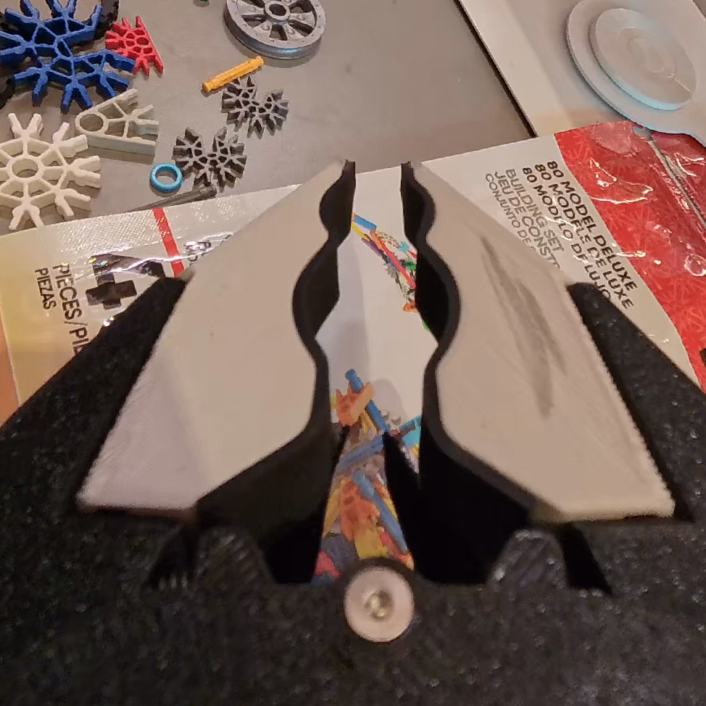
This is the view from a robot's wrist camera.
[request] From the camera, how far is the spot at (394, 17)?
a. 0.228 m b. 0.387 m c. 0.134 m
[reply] a
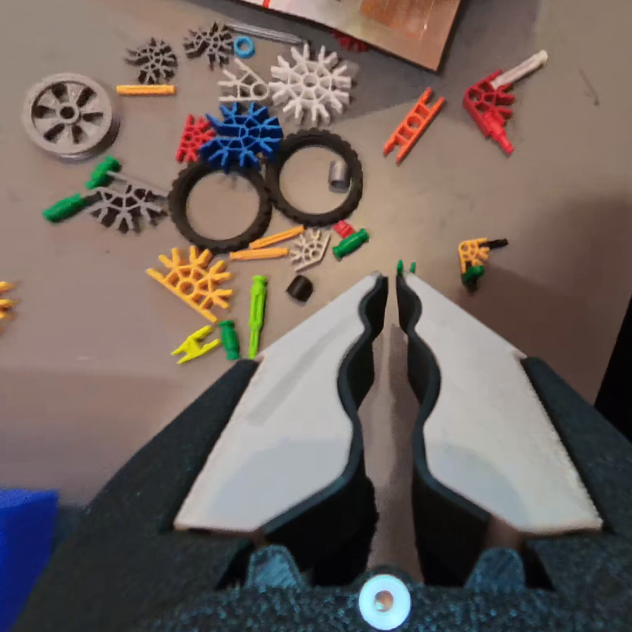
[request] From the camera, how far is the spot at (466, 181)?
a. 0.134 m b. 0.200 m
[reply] b
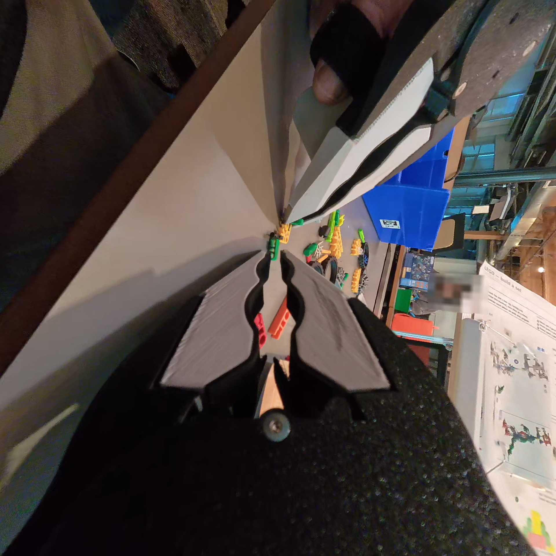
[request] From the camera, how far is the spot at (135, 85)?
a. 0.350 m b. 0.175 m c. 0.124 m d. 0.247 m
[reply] b
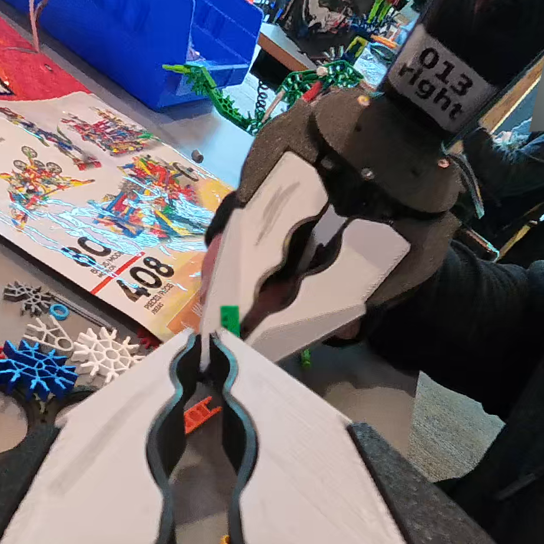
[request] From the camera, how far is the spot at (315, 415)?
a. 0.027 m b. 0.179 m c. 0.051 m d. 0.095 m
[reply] d
